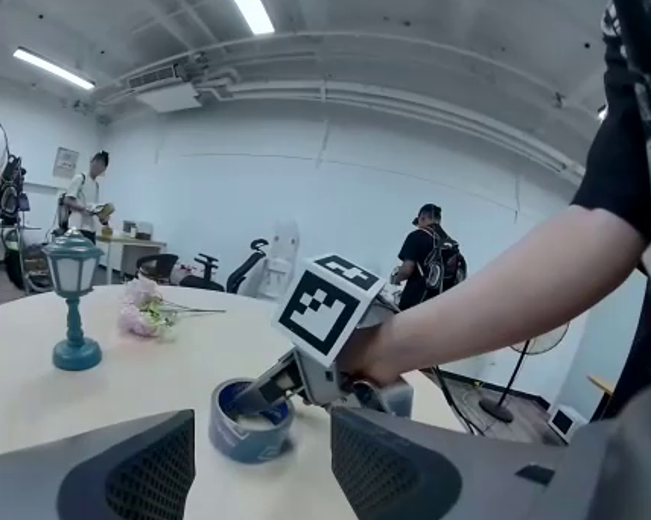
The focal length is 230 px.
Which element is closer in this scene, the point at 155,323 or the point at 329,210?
the point at 155,323

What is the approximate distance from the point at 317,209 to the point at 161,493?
2980mm

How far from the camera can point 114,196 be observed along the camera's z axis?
3.147 m

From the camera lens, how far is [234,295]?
0.816 m

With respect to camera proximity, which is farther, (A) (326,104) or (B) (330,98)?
(A) (326,104)

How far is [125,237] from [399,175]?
3665 millimetres

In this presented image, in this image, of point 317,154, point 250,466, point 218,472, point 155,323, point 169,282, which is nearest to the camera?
point 218,472

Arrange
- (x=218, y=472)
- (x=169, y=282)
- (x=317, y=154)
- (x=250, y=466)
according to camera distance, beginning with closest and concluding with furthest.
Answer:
(x=218, y=472), (x=250, y=466), (x=169, y=282), (x=317, y=154)

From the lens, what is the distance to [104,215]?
5.795 ft

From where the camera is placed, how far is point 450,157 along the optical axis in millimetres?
2900

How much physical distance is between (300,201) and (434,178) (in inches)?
66.30

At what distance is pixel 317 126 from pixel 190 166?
1.910m

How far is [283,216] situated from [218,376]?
277.6 cm

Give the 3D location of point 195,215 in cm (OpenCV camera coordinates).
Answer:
(-183.7, -71.9, 302.5)

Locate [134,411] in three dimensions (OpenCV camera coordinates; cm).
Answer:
(-20.3, 16.4, 16.1)

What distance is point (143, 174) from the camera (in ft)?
10.255

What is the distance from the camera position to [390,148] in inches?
115.79

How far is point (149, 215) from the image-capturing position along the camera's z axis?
307.5cm

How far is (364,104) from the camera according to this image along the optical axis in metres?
2.598

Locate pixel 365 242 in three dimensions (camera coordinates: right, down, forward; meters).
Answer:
(0.484, -0.212, 2.881)

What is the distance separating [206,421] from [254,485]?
9.6 centimetres

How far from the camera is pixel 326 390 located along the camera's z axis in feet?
0.583

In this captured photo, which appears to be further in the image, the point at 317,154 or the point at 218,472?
the point at 317,154
